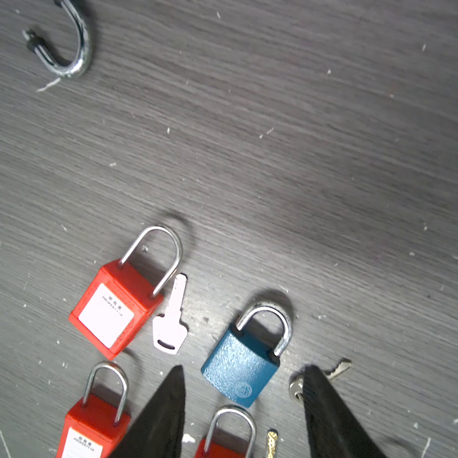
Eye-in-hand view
Would pulling the silver key at pixel (342, 367) to the left bring it closer to the centre of the photo? -> yes
Would the claim 'the closed blue padlock at pixel (233, 377) sits to the left of the silver key at pixel (342, 367) from the camera's view' be accurate? -> yes
To slide the red padlock at pixel (112, 313) away from the centre of the photo, which side of it should you push on, right or left? -> right
Suppose the red padlock at pixel (112, 313) is rotated so it points at the closed blue padlock at pixel (233, 377). Does it then point left or right in the camera's view? -> right
